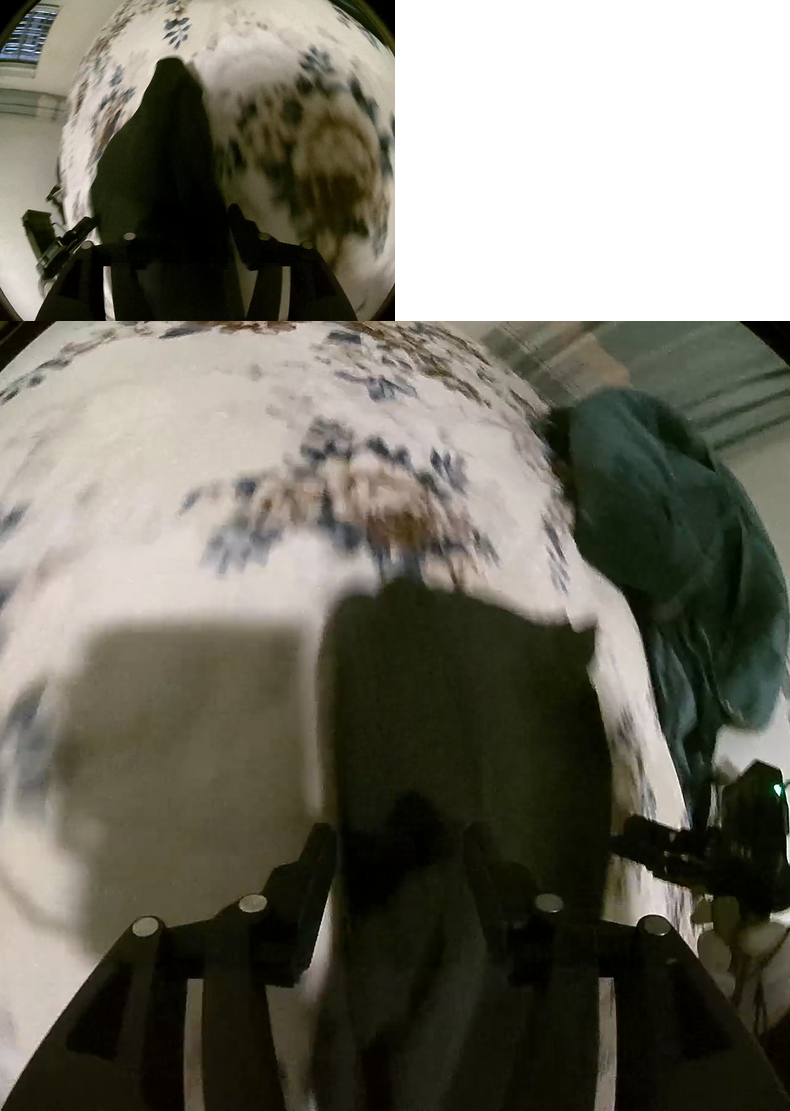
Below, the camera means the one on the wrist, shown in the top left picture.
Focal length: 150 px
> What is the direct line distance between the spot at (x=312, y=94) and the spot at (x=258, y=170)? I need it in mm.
My estimate is 92 millimetres.
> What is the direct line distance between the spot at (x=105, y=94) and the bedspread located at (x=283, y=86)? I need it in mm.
My estimate is 362 millimetres.
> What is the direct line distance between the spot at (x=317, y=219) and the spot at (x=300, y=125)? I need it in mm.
My estimate is 86 millimetres.
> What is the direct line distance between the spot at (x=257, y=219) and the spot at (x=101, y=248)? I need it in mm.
My estimate is 128 millimetres.
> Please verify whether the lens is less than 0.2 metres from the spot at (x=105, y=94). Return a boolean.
false
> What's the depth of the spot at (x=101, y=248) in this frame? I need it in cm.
Around 6.5 centimetres.
